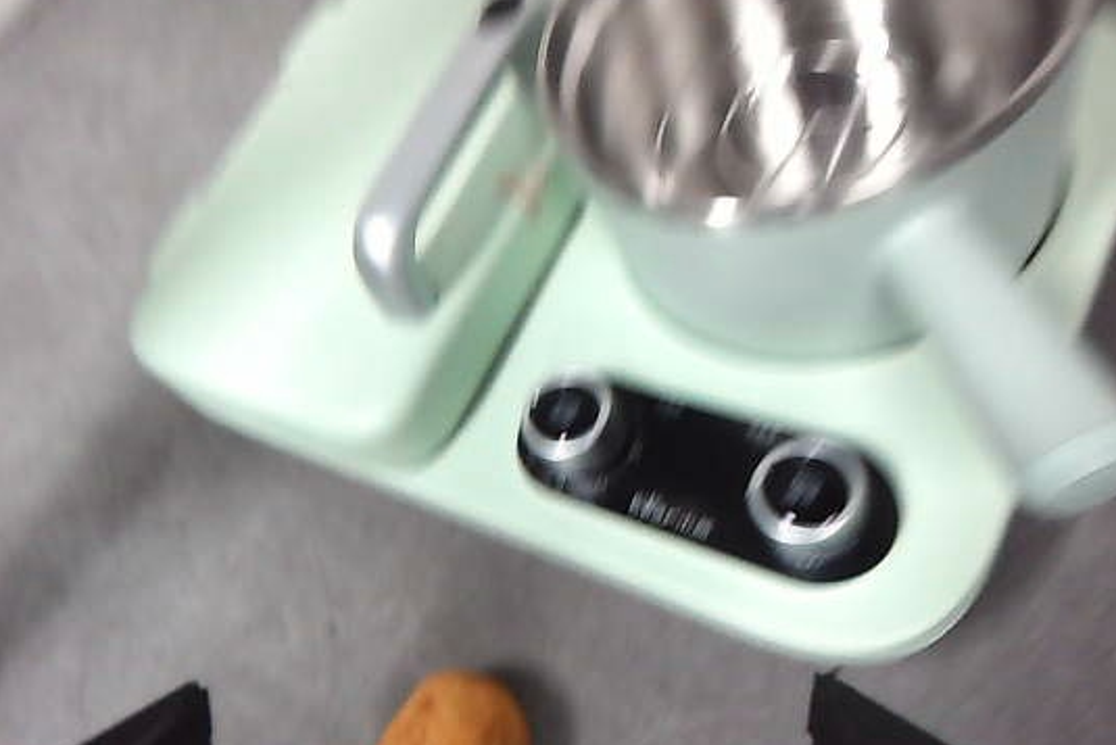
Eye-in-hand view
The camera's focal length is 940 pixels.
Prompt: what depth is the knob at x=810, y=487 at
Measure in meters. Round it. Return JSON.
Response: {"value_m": 0.28}

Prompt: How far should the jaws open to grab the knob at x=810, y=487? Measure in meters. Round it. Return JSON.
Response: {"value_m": 0.03}

